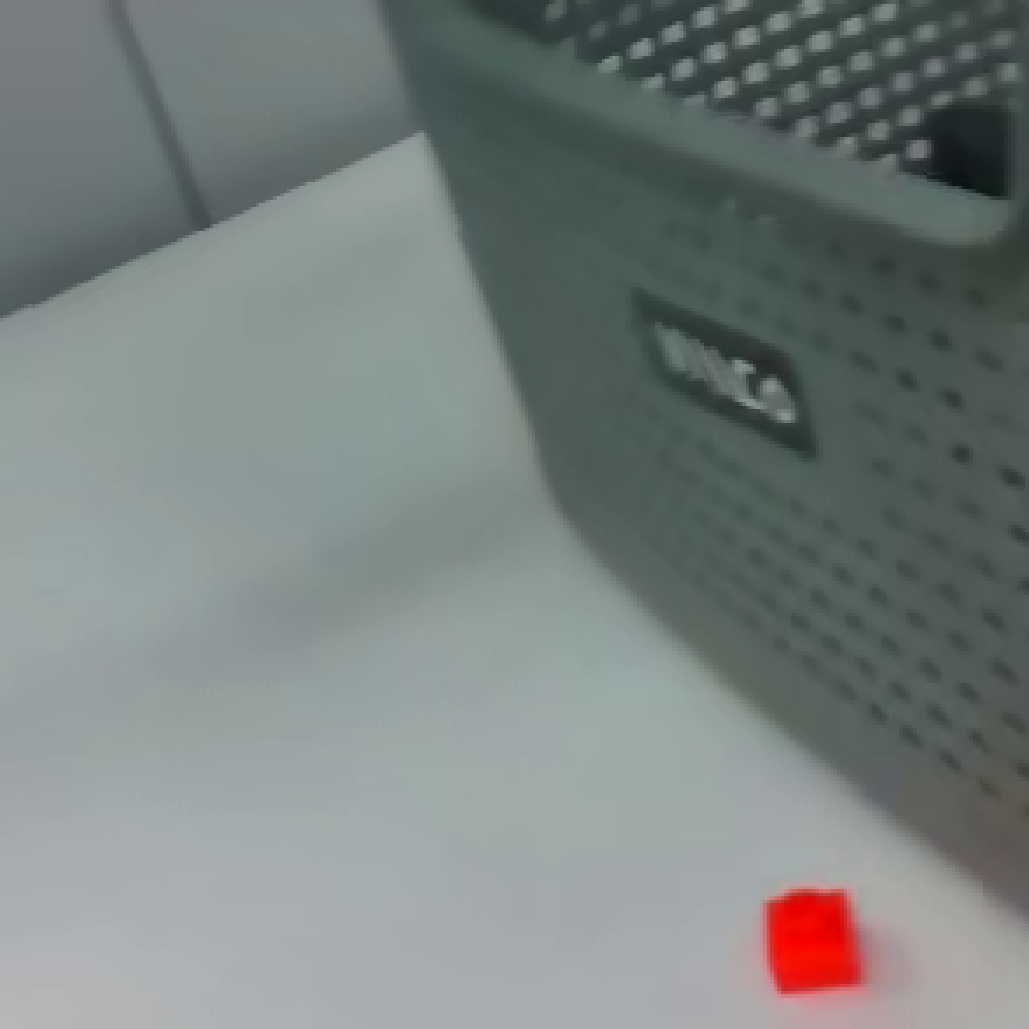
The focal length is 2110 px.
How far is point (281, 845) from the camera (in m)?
0.470
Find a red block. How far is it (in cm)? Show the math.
Location: (806, 925)
Endpoints: (803, 890), (820, 990)
Apparent size = √((820 − 803)² + (990 − 890)²) = 101 px
Physical size ≈ 1.8 cm
Depth = focal length × physical size ÷ apparent size = 2110 × 1.8 ÷ 101 = 37.6 cm
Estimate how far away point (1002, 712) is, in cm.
34.6
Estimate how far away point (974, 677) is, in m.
0.348
